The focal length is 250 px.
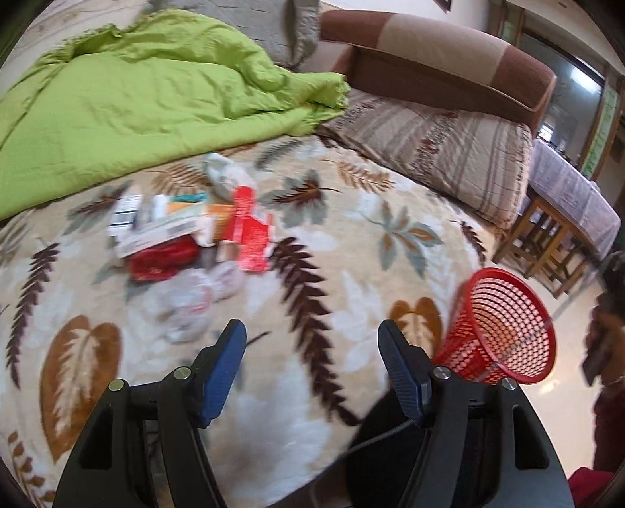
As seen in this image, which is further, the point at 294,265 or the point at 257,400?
the point at 294,265

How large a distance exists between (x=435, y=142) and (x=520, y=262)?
49.10 inches

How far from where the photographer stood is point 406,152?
0.550 meters

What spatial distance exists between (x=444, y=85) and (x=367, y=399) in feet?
2.817

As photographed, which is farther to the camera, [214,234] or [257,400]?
[214,234]

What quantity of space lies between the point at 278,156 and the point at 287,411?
49.2 centimetres

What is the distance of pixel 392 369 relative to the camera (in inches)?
3.57

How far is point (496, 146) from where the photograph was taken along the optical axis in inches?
17.18

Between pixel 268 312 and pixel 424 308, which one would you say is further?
pixel 424 308

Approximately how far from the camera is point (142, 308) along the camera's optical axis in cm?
20.6

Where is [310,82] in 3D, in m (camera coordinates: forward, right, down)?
(0.535, -0.005, -0.454)

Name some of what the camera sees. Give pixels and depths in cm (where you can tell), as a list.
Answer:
- brown-and-tan padded headboard (454, 54)
- torn red-and-white box (252, 237): 27.5 cm
- red foil wrapper (161, 260): 22.8 cm
- striped beige pillow (433, 150): 52.4 cm
- red plastic mesh basket (500, 330)
- rumpled lime-green quilt (134, 99): 37.5 cm

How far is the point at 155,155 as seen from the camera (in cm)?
40.0

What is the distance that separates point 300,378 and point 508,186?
569 mm

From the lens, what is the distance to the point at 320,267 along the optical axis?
29.0 centimetres

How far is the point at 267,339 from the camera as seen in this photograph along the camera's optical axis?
21.2 cm

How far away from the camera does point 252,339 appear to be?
0.209 metres

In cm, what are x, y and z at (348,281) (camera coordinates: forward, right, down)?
(28.1, 4.2, 3.1)
